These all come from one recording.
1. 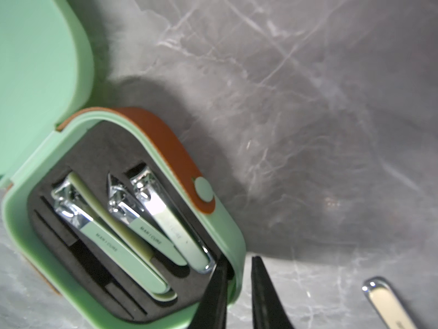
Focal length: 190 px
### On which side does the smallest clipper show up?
left

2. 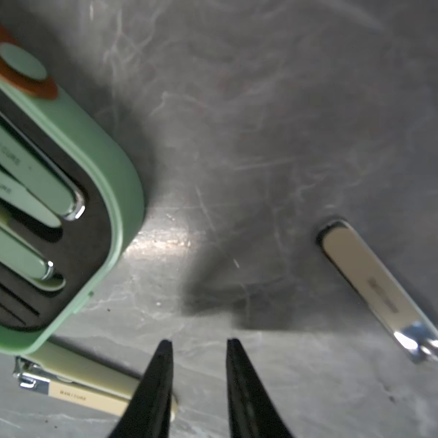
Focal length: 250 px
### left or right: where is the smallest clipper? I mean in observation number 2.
right

